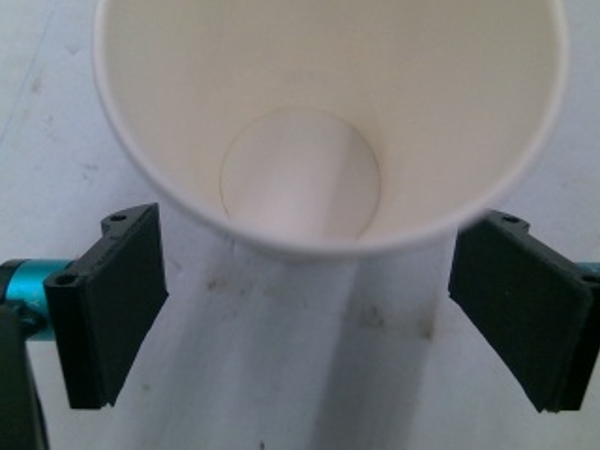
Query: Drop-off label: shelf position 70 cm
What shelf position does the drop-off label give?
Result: The label gives a shelf position of 70 cm.
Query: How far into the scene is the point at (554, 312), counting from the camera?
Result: 7.4 cm
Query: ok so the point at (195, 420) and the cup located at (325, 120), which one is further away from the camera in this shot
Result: the cup located at (325, 120)
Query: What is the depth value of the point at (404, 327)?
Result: 12.9 cm
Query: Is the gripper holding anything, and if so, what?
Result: The gripper's jaws are open and don't appear to be holding anything.
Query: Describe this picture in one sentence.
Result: An empty cream-coloured cup is seen from above, near two black gripper jaws, over a pale, slightly stained surface.
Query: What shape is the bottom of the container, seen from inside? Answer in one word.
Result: Round
